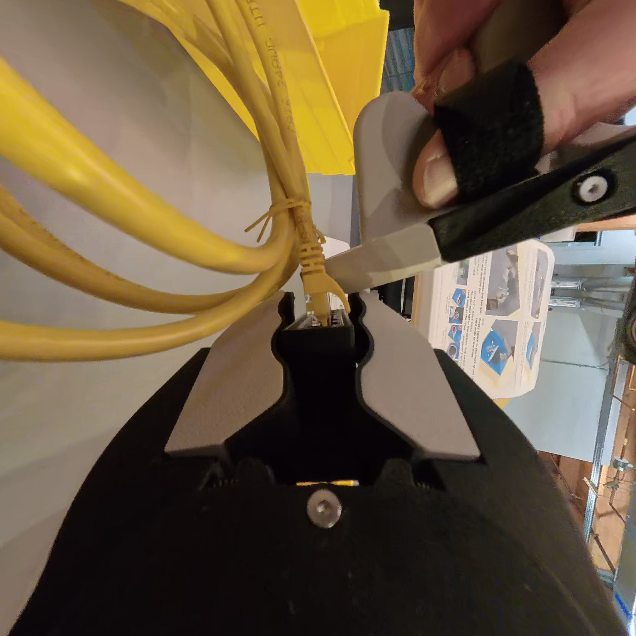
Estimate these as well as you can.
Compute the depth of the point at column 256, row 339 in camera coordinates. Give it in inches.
Close to 3.7 in.
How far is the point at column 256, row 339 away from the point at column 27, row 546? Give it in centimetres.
Roughly 18.8 cm in a straight line.
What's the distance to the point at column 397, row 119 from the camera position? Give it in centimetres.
Roughly 8.9 cm.
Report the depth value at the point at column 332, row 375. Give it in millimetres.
I'd estimate 89 mm.
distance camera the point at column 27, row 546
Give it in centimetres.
That's 15.5 cm.
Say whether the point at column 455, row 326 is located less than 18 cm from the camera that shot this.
No
